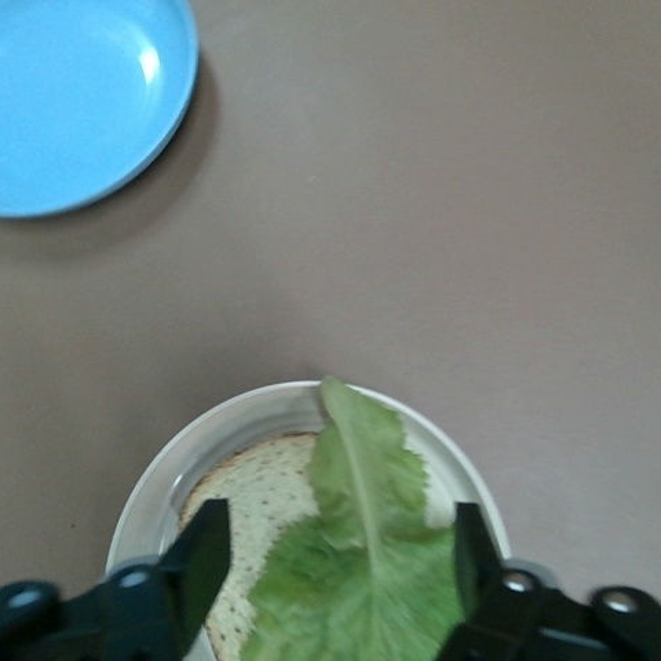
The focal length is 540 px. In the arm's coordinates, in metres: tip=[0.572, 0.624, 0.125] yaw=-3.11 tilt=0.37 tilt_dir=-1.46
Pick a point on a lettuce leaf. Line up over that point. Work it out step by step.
Lettuce leaf: at (366, 544)
Where the gripper would land: (363, 506)
Error right in the image ≈ 0.001 m
Error up in the image ≈ -0.018 m
Image right, in the arm's axes = (cos(yaw), sin(yaw)) = (cos(-3.11), sin(-3.11)) = (-1.000, -0.032)
Image up, in the arm's axes = (-sin(yaw), cos(yaw)) = (0.032, -1.000)
Move = error right * image right + error up * image up = 0.001 * (-1.000, -0.032) + (-0.018) * (0.032, -1.000) = (-0.002, 0.018) m
Goal = tip + move = (0.572, 0.624) + (-0.002, 0.018) = (0.570, 0.642) m
Length of the move = sqrt((-0.002)^2 + 0.018^2) = 0.018 m
Already lined up (within 0.02 m)? 0.018 < 0.02, so yes
